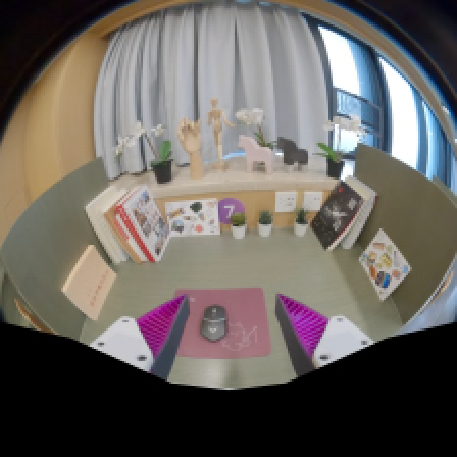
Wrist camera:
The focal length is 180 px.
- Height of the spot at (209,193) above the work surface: 17.0 centimeters
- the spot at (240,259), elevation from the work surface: 0.0 centimeters
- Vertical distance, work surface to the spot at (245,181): 21.1 centimeters
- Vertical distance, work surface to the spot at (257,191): 16.7 centimeters
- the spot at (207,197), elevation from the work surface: 15.6 centimeters
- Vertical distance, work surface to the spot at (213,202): 13.6 centimeters
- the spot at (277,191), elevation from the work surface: 16.5 centimeters
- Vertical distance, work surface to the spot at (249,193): 16.1 centimeters
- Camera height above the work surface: 43.7 centimeters
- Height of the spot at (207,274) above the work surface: 0.0 centimeters
